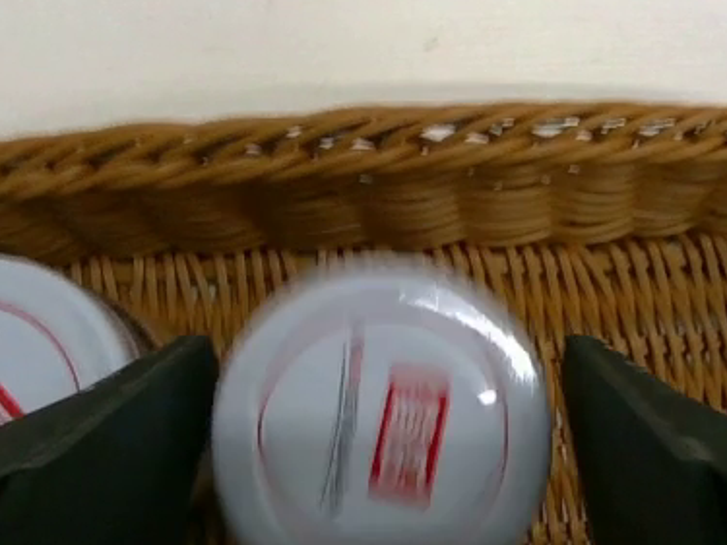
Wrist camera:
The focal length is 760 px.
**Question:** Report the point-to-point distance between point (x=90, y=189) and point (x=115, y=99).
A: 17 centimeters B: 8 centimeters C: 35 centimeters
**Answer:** B

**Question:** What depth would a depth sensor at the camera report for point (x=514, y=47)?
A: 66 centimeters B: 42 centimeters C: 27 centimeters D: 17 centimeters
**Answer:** C

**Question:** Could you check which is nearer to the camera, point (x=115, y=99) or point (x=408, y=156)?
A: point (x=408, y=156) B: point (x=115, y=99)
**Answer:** A

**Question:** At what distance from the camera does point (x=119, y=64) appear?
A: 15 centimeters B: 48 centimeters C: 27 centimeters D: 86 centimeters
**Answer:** C

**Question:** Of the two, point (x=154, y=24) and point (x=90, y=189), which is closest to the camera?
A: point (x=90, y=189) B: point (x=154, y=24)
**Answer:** A

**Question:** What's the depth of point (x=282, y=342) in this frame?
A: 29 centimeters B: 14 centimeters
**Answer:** B

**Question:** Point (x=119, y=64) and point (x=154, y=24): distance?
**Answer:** 2 centimeters.

